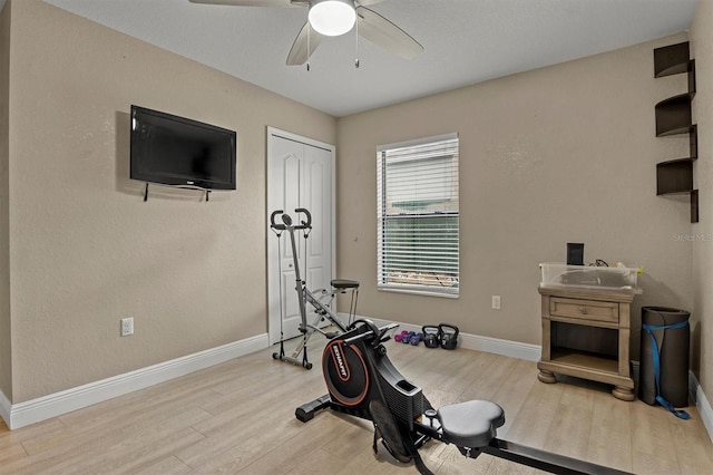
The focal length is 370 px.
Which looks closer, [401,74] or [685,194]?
[685,194]

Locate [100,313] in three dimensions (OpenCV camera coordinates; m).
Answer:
(-1.84, 0.55, 2.66)

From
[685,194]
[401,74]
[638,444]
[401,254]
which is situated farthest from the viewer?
[401,254]

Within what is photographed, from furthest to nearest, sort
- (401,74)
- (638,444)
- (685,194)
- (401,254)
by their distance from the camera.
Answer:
(401,254)
(401,74)
(685,194)
(638,444)

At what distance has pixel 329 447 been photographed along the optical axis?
2051mm

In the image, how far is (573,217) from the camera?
3.21 meters

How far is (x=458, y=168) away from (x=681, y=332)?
2231 mm

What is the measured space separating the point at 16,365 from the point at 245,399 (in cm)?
142

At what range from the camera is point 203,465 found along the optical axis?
1.91 m

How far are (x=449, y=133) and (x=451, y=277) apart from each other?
1.52 m

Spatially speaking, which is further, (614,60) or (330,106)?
(330,106)

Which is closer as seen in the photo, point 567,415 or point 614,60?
point 567,415

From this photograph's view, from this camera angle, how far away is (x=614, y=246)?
303 cm

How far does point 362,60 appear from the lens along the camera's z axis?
10.5 feet

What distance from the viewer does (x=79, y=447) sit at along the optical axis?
2.08m

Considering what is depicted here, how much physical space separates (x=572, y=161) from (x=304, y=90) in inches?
105

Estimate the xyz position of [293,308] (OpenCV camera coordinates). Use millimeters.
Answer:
(-715, 803, 4184)

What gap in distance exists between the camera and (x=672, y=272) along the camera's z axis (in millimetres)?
2803

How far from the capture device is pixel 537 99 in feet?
11.0

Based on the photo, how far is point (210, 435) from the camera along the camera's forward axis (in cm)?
219

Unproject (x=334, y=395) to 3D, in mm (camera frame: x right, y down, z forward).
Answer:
(-139, 1008, 2355)

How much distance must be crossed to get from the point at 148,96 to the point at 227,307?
1.92 m

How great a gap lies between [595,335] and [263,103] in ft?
12.4
